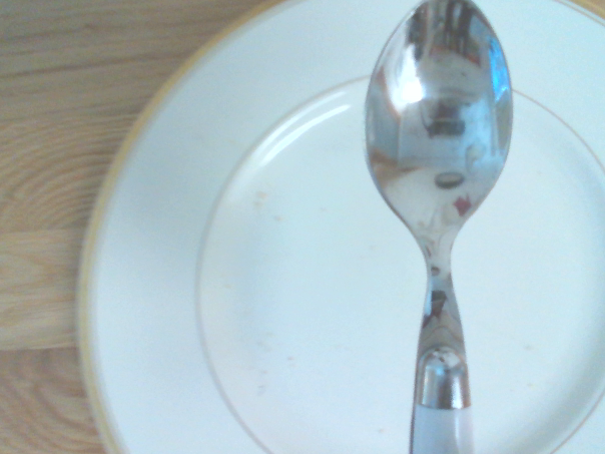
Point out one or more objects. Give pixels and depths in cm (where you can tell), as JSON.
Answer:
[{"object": "spoon", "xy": [443, 136]}, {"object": "plate", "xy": [285, 288], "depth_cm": 25.3}]

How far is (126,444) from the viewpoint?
232 mm

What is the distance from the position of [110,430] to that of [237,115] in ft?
0.434

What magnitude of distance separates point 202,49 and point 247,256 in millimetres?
88

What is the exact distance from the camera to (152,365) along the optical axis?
0.239m

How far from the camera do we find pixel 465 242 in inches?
9.92

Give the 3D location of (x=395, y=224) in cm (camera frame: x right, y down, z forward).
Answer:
(3.9, -0.1, 25.3)

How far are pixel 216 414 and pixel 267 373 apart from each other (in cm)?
2.5

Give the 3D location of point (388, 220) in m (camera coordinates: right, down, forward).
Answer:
(0.036, -0.003, 0.254)

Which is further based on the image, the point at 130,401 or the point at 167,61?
the point at 167,61

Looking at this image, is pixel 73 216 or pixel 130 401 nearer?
pixel 130 401

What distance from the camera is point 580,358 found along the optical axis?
24.6cm

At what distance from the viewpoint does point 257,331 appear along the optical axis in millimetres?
252

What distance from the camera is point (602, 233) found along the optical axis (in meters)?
0.247

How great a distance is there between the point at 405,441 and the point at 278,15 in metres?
0.179

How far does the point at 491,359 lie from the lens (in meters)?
0.249

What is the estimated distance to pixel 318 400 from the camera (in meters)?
0.250
